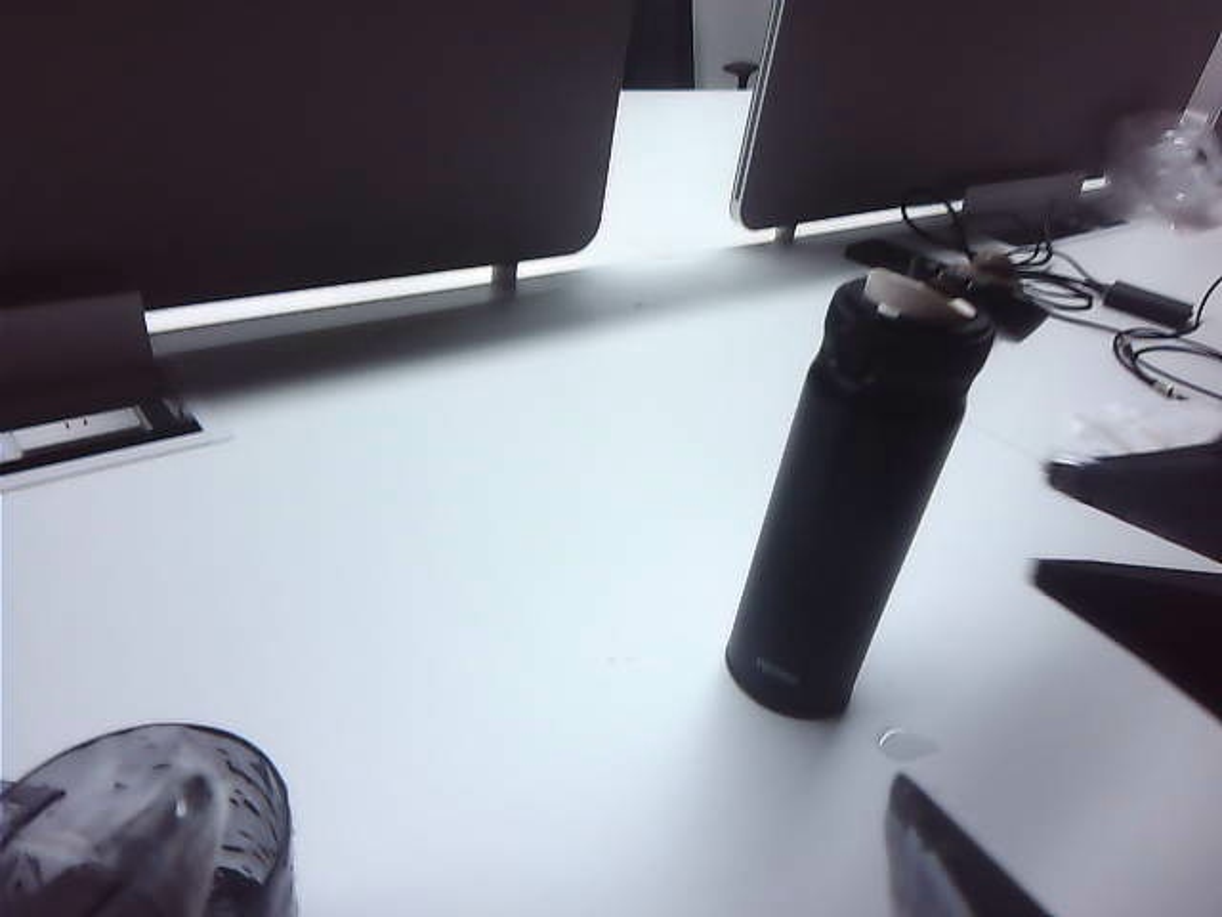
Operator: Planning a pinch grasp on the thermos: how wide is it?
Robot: Approximately 2.4 inches
